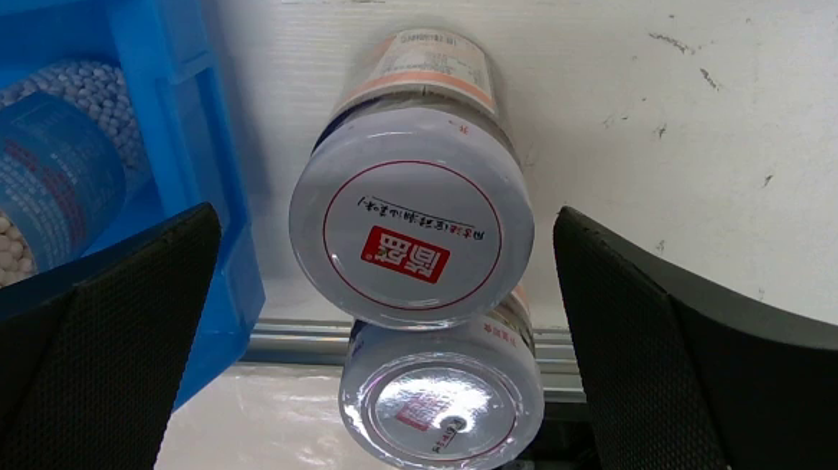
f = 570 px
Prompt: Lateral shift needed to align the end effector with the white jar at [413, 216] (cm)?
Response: right by 0.7

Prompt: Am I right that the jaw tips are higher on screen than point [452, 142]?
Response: no

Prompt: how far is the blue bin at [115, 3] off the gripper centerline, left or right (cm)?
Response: left by 7.5

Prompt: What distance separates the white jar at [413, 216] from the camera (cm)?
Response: 13.6

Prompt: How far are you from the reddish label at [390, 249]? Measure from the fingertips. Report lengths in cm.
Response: 1.1

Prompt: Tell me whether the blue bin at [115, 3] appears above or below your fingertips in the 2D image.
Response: above

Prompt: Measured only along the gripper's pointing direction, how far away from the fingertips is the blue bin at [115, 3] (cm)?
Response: 4.9

